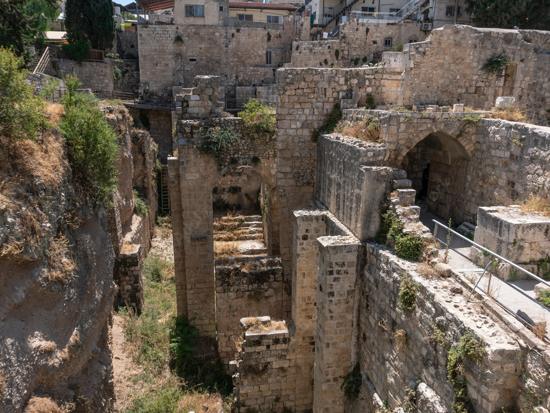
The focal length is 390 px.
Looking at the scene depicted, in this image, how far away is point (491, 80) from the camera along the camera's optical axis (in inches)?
464

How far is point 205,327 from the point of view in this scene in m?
12.3

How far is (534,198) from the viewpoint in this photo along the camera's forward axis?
6.11 m

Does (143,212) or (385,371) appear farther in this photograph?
(143,212)

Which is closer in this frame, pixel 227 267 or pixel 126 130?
pixel 227 267

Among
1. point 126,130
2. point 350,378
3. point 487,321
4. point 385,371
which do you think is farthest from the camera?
point 126,130

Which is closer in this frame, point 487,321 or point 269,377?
point 487,321

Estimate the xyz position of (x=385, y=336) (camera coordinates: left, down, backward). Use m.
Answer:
(-1.76, 2.07, -6.22)

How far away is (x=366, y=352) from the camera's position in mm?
6976

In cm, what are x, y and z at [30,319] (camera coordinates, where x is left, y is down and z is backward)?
(371, 171, -582)

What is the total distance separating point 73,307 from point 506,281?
699 cm

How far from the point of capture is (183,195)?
37.7ft

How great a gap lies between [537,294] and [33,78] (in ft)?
46.0

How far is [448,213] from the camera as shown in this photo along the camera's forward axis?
28.8 feet

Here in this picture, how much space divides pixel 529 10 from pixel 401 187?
19489 mm

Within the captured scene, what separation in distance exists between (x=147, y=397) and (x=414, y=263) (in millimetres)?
7401

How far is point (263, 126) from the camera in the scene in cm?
1175

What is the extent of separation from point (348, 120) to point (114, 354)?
839 centimetres

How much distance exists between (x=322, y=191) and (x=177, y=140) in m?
4.76

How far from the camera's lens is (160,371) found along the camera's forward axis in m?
10.6

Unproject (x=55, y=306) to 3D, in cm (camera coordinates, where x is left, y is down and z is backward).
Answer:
(364, 167, -638)

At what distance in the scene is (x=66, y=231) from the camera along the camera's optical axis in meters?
7.32

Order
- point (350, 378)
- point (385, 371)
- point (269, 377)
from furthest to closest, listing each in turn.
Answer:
point (269, 377) > point (350, 378) > point (385, 371)
